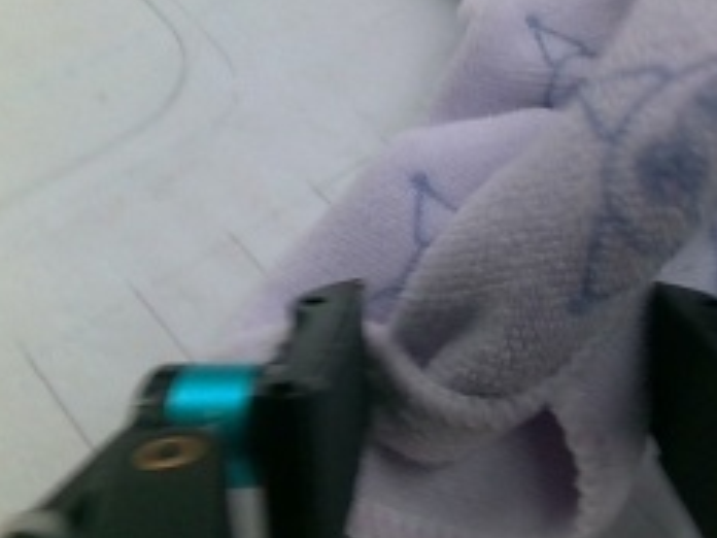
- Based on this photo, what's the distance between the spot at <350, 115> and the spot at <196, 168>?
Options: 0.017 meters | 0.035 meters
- 0.035 meters
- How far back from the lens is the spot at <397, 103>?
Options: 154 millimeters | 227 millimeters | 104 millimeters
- 154 millimeters
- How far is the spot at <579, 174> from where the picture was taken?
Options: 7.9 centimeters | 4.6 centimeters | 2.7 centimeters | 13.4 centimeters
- 7.9 centimeters
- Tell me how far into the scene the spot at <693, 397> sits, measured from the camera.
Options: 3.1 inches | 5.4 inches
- 3.1 inches
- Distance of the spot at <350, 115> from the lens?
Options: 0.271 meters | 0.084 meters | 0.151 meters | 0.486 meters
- 0.151 meters
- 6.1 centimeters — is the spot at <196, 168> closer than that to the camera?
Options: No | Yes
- No
